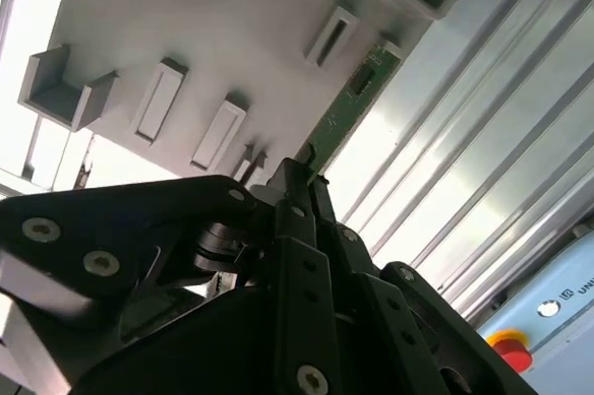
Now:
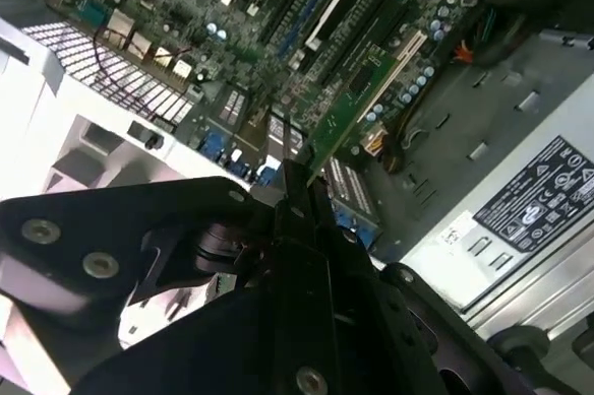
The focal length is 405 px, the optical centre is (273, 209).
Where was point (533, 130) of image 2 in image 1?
out of view
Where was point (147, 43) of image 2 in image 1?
out of view
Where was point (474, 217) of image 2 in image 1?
out of view
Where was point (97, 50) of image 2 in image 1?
out of view
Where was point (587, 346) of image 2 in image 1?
out of view
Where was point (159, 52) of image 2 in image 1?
out of view
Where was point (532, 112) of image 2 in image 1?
out of view
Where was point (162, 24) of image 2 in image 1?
out of view
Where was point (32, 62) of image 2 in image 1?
out of view
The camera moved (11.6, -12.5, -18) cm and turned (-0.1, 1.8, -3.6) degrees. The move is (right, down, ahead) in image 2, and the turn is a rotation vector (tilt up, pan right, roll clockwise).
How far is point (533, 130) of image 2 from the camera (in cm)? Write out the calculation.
Same point in image 1: out of view, so can't triangulate
Depth by eye ≈ 21.9 cm
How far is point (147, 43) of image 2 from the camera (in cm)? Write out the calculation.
Same point in image 1: out of view, so can't triangulate
Depth by eye ≈ 31.2 cm
